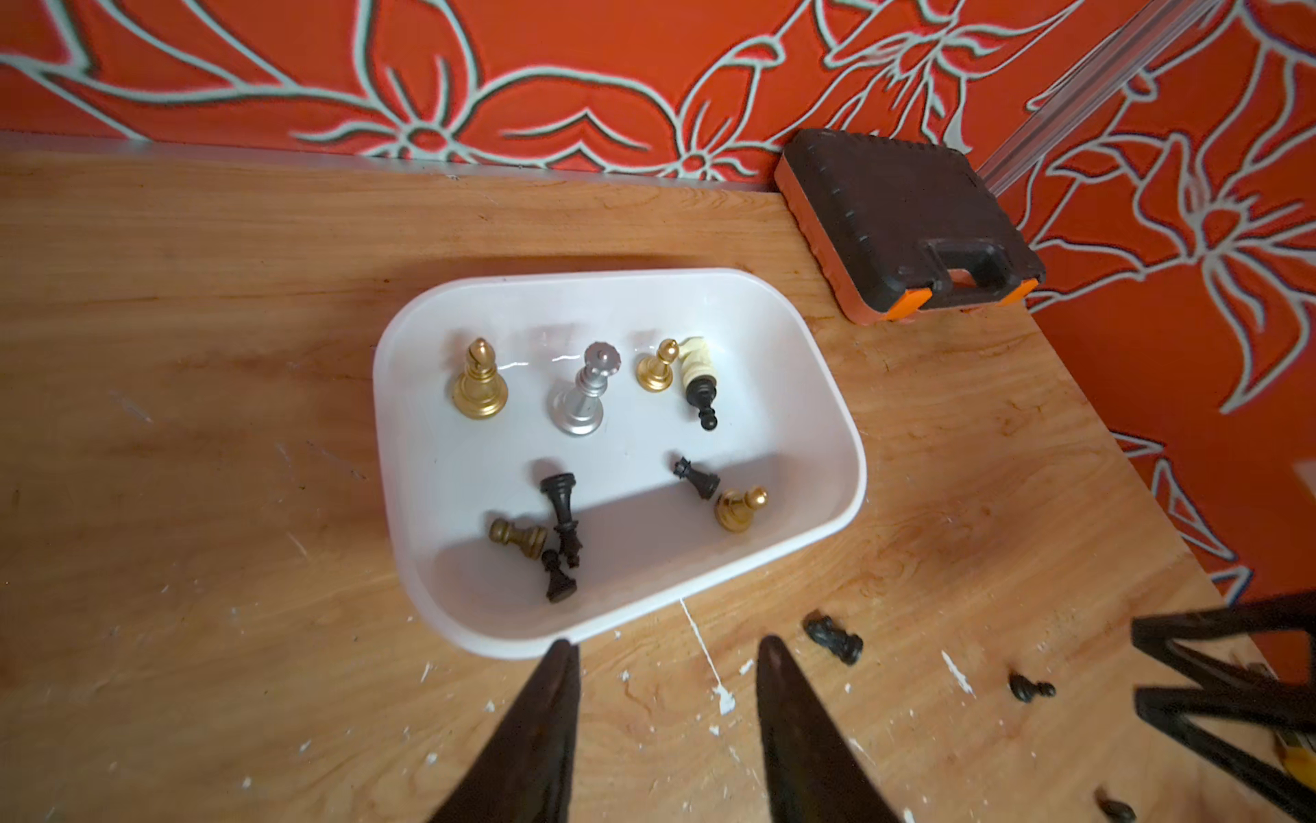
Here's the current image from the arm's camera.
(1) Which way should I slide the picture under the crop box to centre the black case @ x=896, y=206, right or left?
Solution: Left
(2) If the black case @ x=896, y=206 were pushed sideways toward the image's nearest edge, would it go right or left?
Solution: Right
